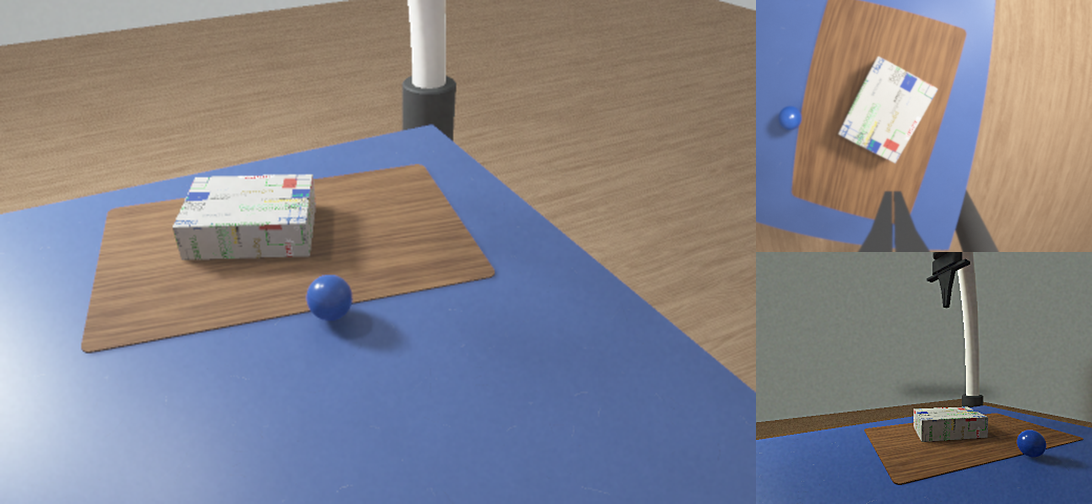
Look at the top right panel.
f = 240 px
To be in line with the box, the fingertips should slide 0.8 centimetres left.
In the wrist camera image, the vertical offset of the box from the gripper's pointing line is 0.5 centimetres up.
